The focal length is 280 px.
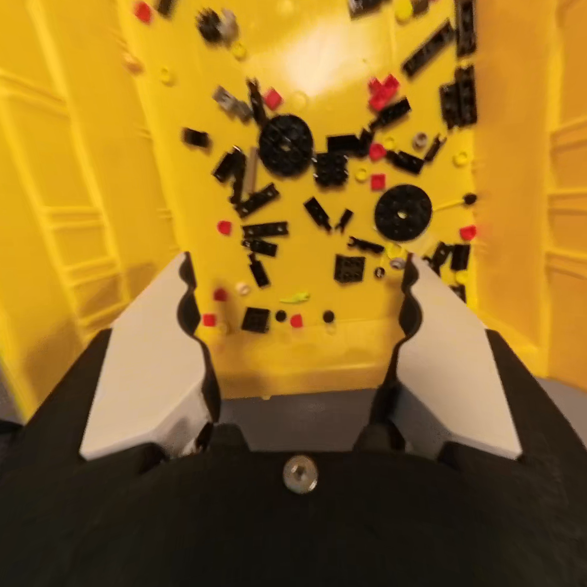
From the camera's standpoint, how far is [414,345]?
80 mm

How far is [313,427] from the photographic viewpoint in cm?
21.5

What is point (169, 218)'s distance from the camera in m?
0.179

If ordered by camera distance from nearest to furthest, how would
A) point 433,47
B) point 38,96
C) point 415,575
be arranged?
point 415,575, point 38,96, point 433,47

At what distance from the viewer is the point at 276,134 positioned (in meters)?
0.154

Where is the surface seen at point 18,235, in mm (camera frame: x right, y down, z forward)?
(-96, -21, 102)

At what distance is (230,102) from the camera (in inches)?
5.96

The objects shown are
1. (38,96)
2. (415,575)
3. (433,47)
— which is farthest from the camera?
(433,47)

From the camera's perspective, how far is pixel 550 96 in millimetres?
100

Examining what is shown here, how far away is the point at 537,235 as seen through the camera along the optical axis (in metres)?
0.118

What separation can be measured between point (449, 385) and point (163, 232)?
0.167 m

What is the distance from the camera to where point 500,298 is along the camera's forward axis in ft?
0.489

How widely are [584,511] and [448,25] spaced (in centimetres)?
19.0

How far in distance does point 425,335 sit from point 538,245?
8.2 cm

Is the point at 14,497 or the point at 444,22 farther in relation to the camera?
the point at 444,22

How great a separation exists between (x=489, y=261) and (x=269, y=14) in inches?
6.94

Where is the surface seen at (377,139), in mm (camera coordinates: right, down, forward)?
(47, -87, 153)

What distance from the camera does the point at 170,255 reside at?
17.9 cm

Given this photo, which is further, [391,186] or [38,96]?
[391,186]

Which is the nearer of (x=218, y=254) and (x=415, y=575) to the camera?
(x=415, y=575)

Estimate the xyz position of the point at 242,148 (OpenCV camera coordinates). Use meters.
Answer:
(-0.029, -0.085, 0.163)

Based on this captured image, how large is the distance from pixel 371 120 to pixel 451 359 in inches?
5.20

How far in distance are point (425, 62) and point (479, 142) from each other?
0.050m
